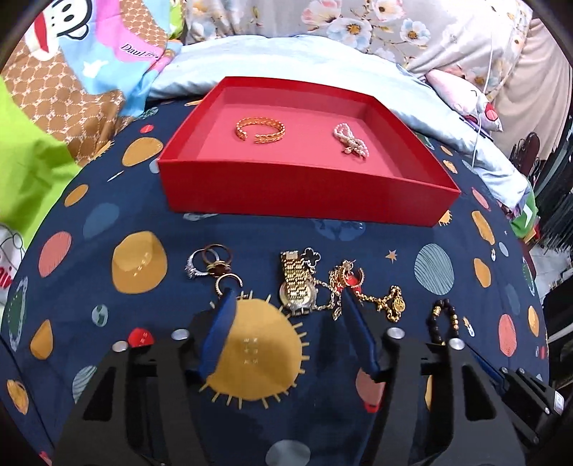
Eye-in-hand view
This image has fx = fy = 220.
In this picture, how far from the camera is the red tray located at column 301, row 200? about 0.151 m
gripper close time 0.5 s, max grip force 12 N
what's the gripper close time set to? 0.5 s
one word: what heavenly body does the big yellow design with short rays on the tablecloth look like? Sun
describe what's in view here A red tray with a couple of bracelets in it sits on a dark blue patterned tablecloth, with more jewelry laid out in front and black gripper fingers at the bottom edge.
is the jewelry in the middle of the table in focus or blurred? Mostly in focus
